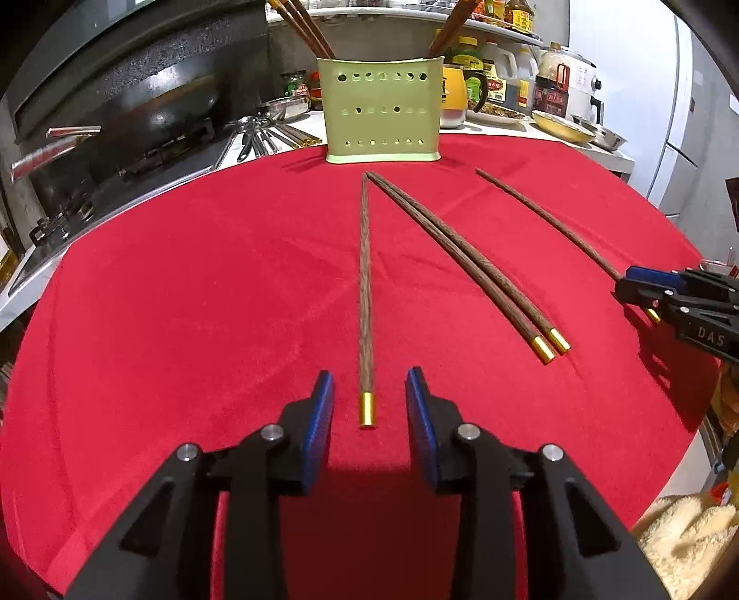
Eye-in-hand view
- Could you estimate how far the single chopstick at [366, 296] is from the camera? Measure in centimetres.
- 16.8 cm
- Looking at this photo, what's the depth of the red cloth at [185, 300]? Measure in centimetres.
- 17.3 cm
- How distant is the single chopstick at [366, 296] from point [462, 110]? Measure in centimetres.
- 45.8 cm
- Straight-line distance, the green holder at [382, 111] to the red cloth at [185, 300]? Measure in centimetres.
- 27.4 cm
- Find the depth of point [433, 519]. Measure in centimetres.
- 9.0 cm
